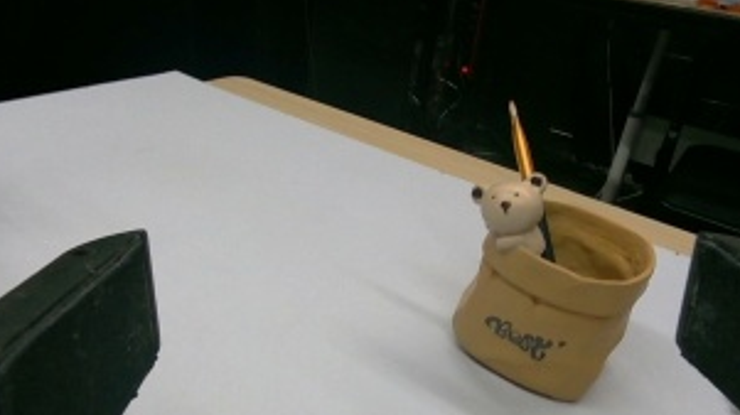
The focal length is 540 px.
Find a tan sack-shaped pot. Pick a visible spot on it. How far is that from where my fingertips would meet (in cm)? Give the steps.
Where the fingertips would meet: pixel (409, 246), depth ≈ 11.2 cm
Tan sack-shaped pot: pixel (539, 320), depth ≈ 24.7 cm
Ahead = object depth - fingertip depth = 24.7 - 11.2 = 13.5 cm
Right of the fingertips ≈ 7.1 cm
Down from the fingertips ≈ 4.2 cm
Distance = √(ahead² + right² + down²) = √(13.5² + 7.1² + 4.2²) = 15.8 cm
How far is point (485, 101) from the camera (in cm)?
215.7
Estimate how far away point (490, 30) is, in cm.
203.4
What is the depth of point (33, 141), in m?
0.473
